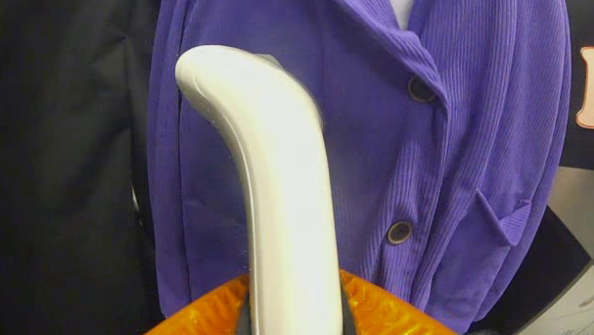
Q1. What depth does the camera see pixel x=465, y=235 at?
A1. 0.235 m

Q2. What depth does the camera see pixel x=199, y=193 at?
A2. 0.268 m

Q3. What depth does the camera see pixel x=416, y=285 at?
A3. 0.245 m

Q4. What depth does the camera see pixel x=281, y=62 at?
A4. 0.214 m

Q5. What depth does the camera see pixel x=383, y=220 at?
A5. 0.241 m

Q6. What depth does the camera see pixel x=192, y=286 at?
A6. 0.309 m

